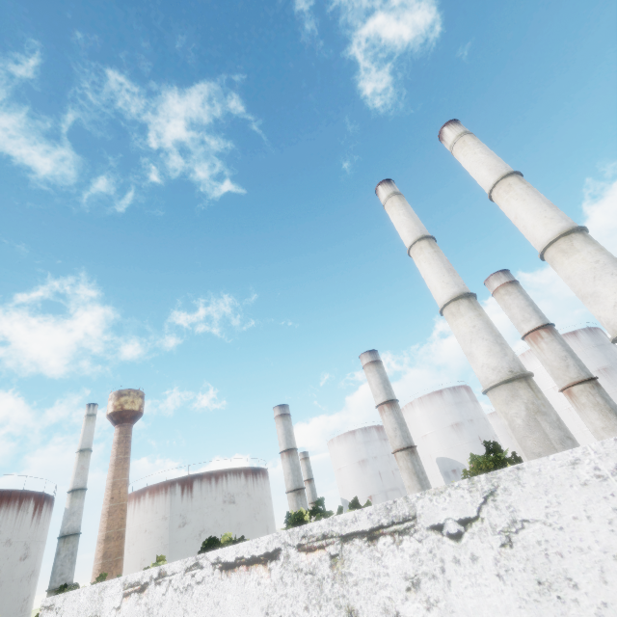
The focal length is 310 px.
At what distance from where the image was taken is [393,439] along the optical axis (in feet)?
233

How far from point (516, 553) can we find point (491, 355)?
20.0m

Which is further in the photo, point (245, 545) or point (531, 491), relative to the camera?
point (245, 545)

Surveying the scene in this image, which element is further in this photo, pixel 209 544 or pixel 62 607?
pixel 209 544

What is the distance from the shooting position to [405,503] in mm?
2166

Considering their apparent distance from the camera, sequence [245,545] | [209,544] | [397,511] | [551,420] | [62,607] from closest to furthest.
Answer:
[397,511] < [245,545] < [62,607] < [551,420] < [209,544]

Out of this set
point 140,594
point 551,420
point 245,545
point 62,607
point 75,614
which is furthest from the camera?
point 551,420

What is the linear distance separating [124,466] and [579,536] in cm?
8088

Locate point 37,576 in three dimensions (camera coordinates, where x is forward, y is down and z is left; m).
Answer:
(78.00, 67.88, 68.62)

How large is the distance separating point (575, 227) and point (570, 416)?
8710 centimetres

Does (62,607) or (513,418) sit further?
(513,418)

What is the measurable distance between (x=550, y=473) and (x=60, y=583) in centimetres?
10432

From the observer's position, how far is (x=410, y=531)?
2096 mm

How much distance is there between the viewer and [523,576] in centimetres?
166

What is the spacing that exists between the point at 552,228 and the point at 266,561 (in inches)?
910

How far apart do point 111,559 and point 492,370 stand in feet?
236

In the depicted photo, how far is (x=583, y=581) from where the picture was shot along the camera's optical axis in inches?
59.5

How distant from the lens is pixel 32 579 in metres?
75.7

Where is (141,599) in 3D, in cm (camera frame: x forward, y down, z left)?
(402, 379, 218)

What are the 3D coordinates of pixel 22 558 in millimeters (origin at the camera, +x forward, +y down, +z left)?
(72812, 59046, 67465)

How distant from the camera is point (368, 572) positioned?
2.20 metres

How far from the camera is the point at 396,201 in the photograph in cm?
2797

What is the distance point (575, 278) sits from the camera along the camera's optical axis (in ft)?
57.4
